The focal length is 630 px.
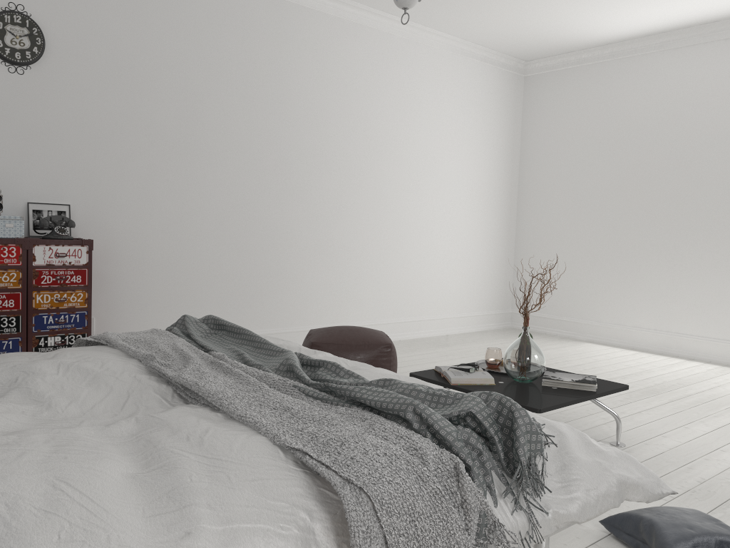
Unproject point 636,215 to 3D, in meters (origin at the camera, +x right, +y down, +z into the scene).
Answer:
(2.69, -0.58, 6.26)

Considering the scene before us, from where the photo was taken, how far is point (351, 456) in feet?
4.51

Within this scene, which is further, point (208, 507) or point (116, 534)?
point (208, 507)

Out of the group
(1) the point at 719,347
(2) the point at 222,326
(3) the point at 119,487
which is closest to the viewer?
(3) the point at 119,487

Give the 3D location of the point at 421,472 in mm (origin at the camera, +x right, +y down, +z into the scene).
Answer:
(122, 426, 1356)

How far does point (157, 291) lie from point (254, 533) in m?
3.70

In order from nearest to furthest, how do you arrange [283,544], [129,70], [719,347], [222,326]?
[283,544] → [222,326] → [129,70] → [719,347]

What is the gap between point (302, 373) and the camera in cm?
199

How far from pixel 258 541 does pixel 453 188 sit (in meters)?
5.73

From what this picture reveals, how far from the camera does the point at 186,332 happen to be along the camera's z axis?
288 centimetres

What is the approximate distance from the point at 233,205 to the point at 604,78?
408 centimetres

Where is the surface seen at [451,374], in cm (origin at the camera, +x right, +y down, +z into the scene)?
(44, 51, 321)

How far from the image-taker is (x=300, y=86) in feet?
17.3

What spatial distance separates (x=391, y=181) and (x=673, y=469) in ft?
12.3

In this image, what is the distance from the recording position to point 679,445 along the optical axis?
131 inches

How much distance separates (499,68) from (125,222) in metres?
4.45

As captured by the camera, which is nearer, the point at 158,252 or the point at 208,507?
the point at 208,507

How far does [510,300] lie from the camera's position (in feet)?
24.3

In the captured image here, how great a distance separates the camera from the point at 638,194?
20.5ft

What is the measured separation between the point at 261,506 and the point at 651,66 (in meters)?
6.24

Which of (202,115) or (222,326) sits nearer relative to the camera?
(222,326)

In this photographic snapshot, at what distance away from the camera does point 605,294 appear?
652 cm

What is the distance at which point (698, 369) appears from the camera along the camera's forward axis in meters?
5.37
